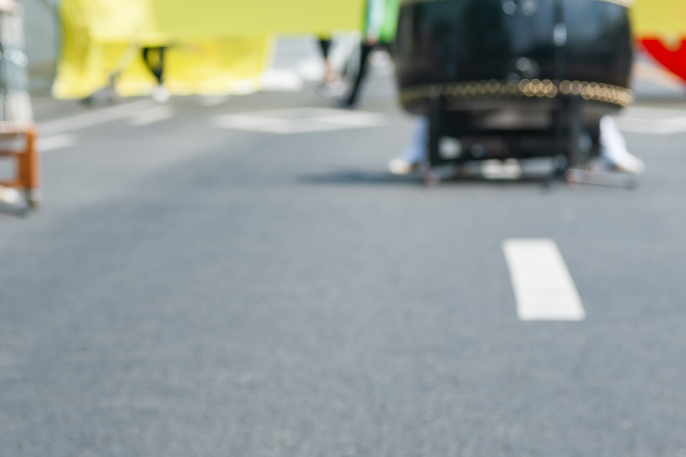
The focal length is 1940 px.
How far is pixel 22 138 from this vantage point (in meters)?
9.99

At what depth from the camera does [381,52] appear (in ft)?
87.5

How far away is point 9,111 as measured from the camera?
10000mm

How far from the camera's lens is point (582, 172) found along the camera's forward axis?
41.1ft

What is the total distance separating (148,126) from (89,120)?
1.37 metres

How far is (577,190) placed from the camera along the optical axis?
11697mm

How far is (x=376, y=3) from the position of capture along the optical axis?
68.6 feet

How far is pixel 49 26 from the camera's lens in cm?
2695

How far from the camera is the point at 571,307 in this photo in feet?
23.3

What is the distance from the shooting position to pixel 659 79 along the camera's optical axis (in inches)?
1359

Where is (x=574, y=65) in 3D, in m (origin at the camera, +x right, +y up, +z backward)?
(1.36, 0.96, -11.61)

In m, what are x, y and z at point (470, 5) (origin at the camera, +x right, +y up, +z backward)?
(0.75, 1.32, -11.55)

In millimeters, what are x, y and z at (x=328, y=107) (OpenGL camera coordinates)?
(-167, 1367, -22036)
